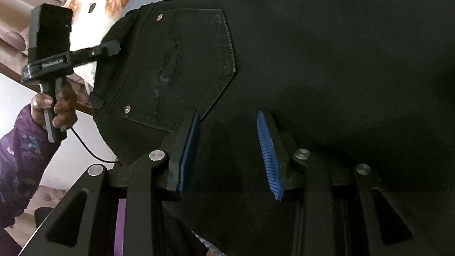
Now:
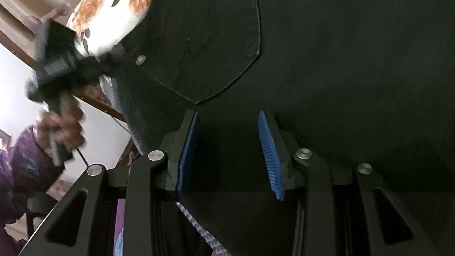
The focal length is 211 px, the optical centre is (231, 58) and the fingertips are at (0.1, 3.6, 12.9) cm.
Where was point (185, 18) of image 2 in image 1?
[152, 42]
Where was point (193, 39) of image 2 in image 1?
[164, 64]
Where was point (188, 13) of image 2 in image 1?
[154, 36]
